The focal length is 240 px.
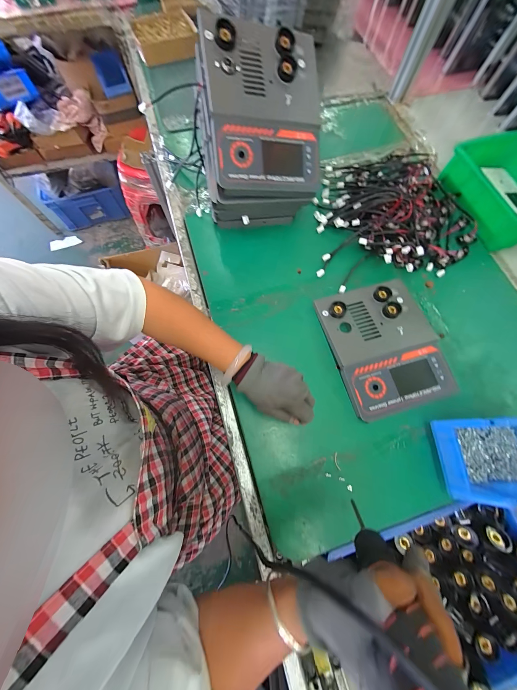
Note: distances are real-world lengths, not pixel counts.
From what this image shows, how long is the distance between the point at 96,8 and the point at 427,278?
131.7 centimetres

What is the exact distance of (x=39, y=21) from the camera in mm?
745

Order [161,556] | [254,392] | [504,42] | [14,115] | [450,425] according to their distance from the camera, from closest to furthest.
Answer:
[161,556] < [254,392] < [450,425] < [504,42] < [14,115]

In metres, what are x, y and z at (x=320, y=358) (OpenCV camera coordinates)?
(0.112, 0.024, 0.424)

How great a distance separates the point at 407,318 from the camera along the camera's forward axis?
42.3cm

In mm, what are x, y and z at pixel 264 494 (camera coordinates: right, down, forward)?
(10, 227, 357)

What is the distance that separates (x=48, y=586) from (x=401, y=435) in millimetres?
437

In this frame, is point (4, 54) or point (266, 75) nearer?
point (266, 75)

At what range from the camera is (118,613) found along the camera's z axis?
0.169 m

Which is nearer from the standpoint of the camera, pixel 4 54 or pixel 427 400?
pixel 427 400

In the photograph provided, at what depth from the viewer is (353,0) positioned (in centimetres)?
66.5

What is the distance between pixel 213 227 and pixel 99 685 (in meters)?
0.600

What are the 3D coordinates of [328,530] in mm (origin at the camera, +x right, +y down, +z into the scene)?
(100, 266, 338)

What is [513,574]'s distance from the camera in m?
0.326

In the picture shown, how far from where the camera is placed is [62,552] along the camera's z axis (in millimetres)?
168

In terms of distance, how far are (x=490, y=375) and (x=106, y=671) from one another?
59.1 cm

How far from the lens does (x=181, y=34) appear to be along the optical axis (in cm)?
67.3

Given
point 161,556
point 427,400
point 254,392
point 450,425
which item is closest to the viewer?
point 161,556

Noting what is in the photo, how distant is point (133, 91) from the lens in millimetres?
962

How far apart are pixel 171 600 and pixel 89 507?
0.159m

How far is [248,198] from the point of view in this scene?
39.7 cm

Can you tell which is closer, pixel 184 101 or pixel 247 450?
pixel 247 450

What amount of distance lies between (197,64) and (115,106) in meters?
0.975
